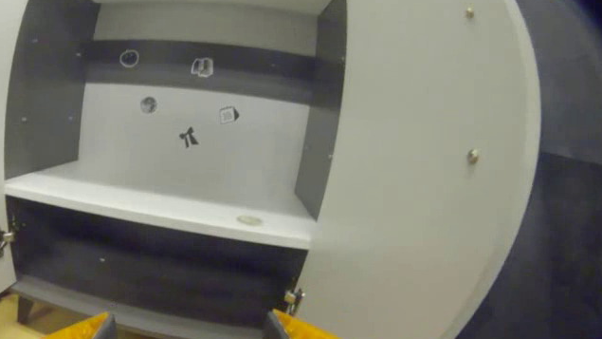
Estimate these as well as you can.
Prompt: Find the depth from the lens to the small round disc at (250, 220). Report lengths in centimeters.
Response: It's about 40.0 centimeters away.

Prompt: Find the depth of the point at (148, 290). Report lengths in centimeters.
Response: It's about 43.1 centimeters away.

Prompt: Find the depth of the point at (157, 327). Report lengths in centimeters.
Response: It's about 34.5 centimeters away.

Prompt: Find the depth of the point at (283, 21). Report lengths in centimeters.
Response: It's about 59.9 centimeters away.

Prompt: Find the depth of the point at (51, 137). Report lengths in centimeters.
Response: It's about 43.5 centimeters away.

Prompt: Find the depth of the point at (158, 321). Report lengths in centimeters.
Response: It's about 35.8 centimeters away.

